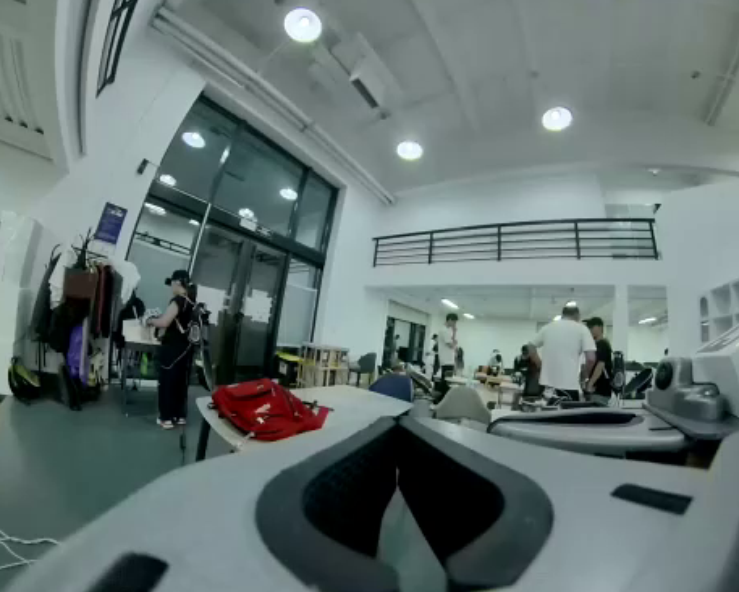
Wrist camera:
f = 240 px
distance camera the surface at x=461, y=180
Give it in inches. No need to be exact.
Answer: I'd say 203 in.
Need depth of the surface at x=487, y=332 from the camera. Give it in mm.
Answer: Its depth is about 6370 mm.
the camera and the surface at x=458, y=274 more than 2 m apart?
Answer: Yes
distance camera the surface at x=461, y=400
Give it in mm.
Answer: Roughly 1844 mm from the viewpoint.
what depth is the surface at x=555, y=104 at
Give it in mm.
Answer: About 2883 mm.
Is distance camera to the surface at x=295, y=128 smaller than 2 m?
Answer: No
